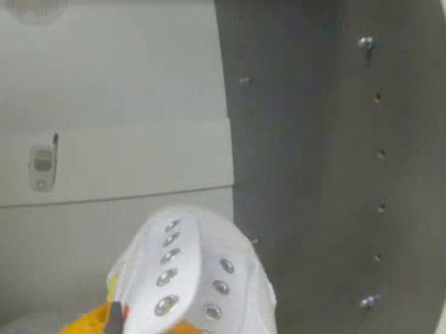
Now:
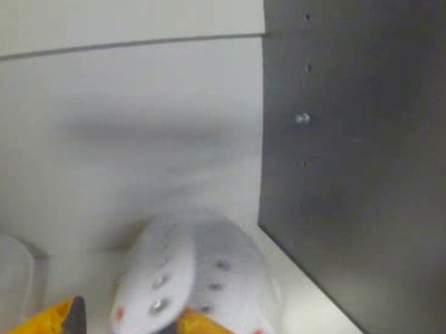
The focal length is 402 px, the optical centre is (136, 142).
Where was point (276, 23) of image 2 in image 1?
[239, 178]
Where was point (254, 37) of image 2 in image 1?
[227, 187]
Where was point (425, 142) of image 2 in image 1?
[310, 256]
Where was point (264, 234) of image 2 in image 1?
hidden
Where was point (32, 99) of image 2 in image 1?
[81, 229]
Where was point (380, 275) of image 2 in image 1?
[299, 333]
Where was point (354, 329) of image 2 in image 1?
out of view
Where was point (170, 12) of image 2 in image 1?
[171, 174]
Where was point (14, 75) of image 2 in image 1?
[70, 213]
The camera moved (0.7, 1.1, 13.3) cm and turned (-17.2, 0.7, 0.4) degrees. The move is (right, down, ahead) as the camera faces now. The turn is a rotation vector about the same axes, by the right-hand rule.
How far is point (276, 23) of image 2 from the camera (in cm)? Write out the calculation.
Same point in image 1: (239, 178)
Lens distortion: too large to triangulate
Depth ~ 21.5 cm
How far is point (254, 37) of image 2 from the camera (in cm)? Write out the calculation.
Same point in image 1: (227, 187)
Lens distortion: too large to triangulate
Depth ~ 23.3 cm
